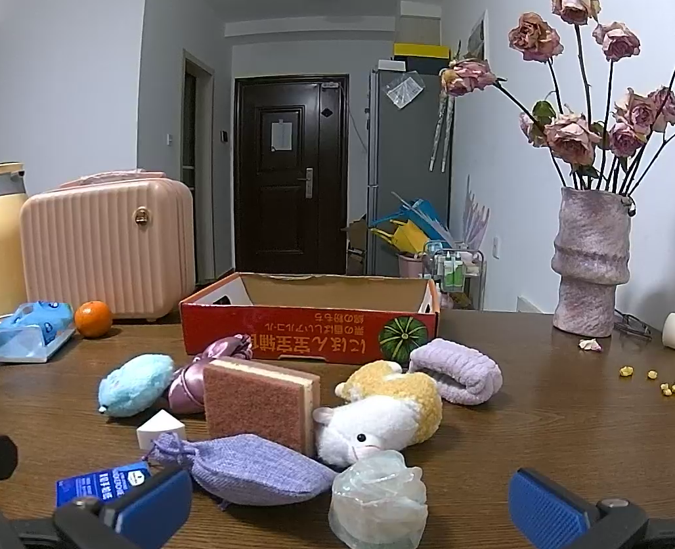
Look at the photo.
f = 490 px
For this image, determine the depth of the spot at (x=131, y=234). Report lengths in m.
0.73
Tell me the distance from the camera to the spot at (x=431, y=450). Report lengths in m.
0.39
delta depth the spot at (x=206, y=148) vs the spot at (x=128, y=127) (m)?
1.49
Does the spot at (x=264, y=35) or the spot at (x=31, y=143) sit farther from the camera?
spot at (x=264, y=35)
how far apart the spot at (x=206, y=148) and the spot at (x=131, y=234)
Report lengths in m.
3.75
How far away from the viewer does the spot at (x=587, y=192) sit (m)?
0.68
Now find how far the spot at (x=128, y=127) is from the spot at (x=31, y=143). Report lengths in m.
0.75
